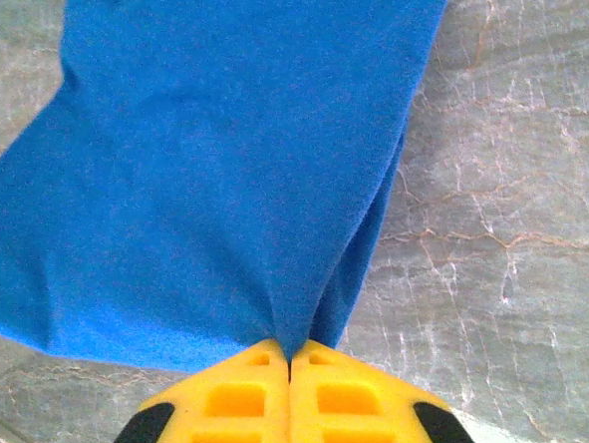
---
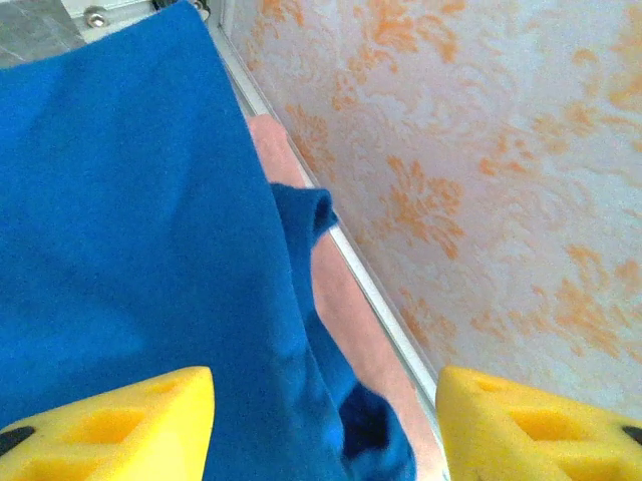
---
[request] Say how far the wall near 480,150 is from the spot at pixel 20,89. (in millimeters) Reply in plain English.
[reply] It comes to 155 mm.
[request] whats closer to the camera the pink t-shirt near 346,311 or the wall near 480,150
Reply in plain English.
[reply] The wall sits closer.
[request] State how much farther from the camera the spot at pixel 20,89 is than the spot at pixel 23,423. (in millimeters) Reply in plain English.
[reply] Estimated 48 mm.
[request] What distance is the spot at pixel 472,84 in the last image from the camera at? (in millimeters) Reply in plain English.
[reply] Estimated at 142 mm.
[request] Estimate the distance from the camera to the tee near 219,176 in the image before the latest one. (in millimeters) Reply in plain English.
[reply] I'd estimate 193 mm.
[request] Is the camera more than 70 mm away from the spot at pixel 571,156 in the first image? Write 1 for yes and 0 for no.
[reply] 1
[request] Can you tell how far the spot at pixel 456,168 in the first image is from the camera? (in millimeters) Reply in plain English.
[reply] Close to 177 mm.
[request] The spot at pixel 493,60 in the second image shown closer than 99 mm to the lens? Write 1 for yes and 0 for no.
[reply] 0
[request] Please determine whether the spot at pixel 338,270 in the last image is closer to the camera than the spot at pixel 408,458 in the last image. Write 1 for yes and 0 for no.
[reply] 0
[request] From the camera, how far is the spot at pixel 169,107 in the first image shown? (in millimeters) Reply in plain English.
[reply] Estimated at 214 mm.
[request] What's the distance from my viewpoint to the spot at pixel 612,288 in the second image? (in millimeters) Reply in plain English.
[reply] 135 mm.
